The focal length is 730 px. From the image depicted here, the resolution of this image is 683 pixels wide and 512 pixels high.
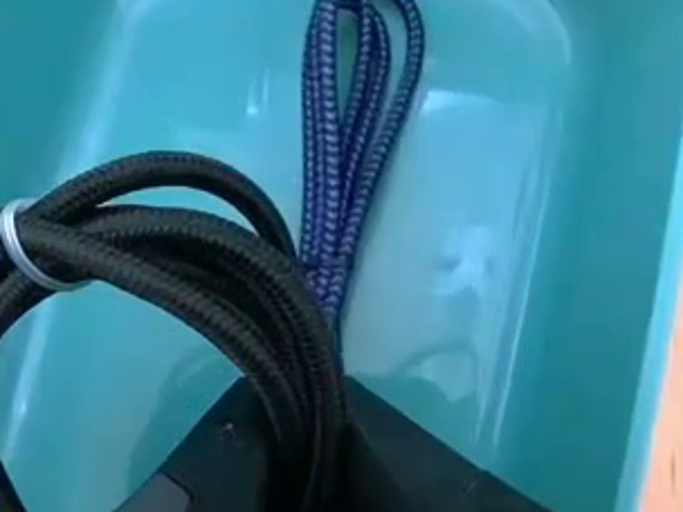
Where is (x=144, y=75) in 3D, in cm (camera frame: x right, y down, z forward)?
(-4.7, -4.3, 17.1)

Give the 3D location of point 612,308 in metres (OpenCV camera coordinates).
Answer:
(0.042, 0.009, 0.121)

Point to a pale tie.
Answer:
(19, 241)

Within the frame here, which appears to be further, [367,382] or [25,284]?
[367,382]

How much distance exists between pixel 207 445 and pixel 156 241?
0.026m

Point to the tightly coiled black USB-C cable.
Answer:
(84,313)

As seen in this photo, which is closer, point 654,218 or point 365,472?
point 365,472

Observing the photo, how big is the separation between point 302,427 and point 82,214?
0.126 feet

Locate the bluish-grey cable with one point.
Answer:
(351, 133)

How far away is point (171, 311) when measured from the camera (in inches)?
3.42

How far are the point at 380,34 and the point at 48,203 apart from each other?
9.5 cm

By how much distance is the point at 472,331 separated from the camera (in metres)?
0.150

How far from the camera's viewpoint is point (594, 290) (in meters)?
0.131

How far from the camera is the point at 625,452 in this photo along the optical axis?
104 millimetres

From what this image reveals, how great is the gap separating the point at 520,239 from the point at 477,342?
0.075 ft

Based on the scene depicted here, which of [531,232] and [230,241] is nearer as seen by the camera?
[230,241]

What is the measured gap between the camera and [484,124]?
161 mm

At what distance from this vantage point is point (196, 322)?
0.087m

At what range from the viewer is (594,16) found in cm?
15.6

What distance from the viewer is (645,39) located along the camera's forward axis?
13.4 centimetres
